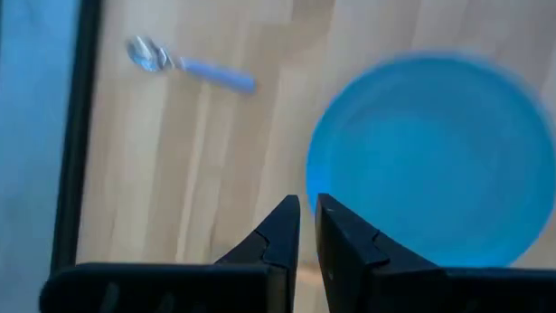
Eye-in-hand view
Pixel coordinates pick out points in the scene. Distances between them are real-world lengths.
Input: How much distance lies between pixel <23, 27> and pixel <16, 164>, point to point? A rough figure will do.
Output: Approx. 19 cm
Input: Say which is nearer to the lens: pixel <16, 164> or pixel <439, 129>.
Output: Pixel <439, 129>
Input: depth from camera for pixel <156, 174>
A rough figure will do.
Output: Approx. 38 cm
